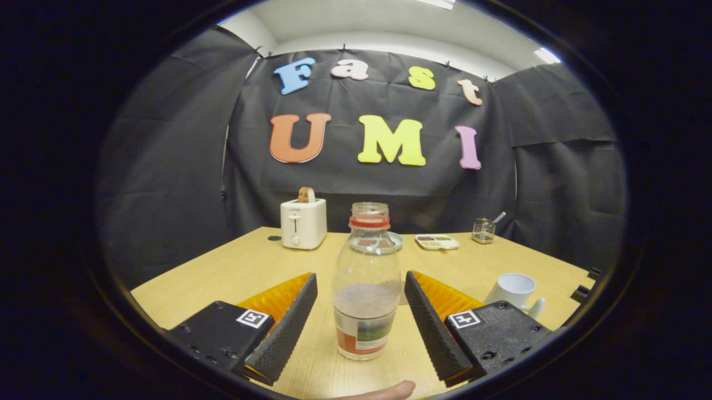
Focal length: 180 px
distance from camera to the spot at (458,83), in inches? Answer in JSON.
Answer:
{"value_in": 33.6}
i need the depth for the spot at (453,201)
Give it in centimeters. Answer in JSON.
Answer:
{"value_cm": 87.7}
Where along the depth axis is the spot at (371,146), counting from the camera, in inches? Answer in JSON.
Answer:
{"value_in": 32.8}
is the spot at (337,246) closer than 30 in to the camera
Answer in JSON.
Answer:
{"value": true}
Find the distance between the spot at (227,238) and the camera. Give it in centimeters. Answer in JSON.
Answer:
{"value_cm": 76.2}
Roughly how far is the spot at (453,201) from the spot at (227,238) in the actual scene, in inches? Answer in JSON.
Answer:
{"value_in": 48.0}
